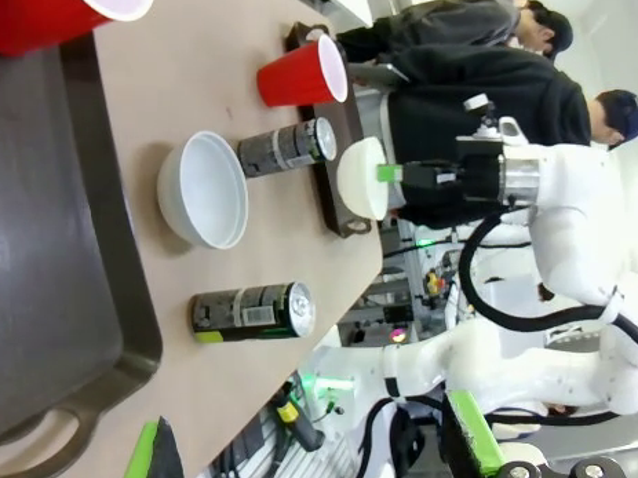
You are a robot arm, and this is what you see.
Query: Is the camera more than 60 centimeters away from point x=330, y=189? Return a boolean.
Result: true
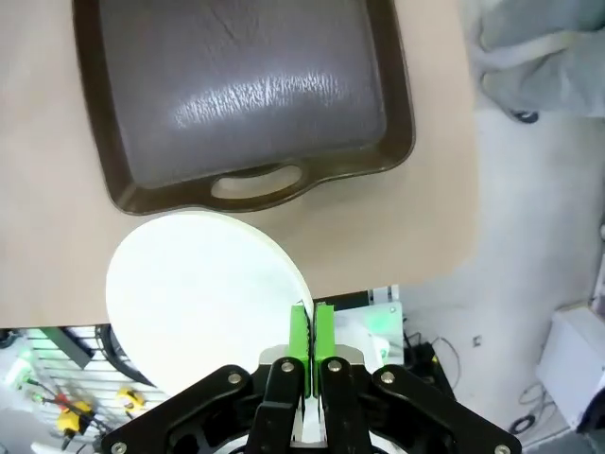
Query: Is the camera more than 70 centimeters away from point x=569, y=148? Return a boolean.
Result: true
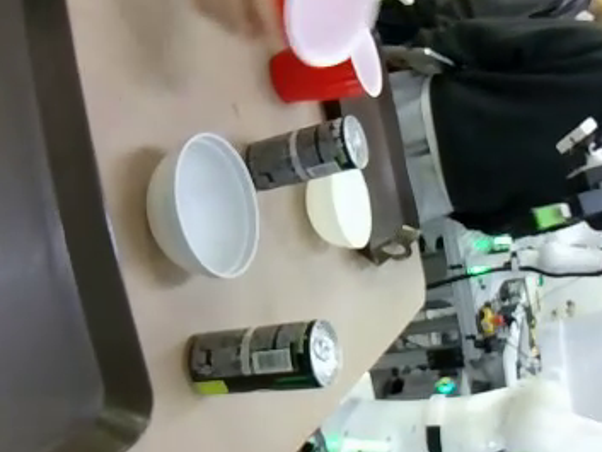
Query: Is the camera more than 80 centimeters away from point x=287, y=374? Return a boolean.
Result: false
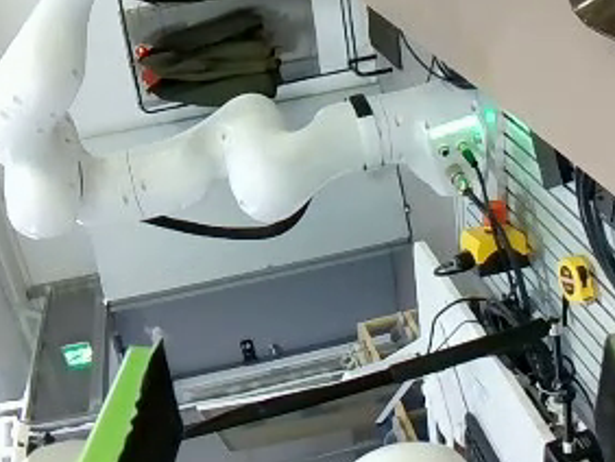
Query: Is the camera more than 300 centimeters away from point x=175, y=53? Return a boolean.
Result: true
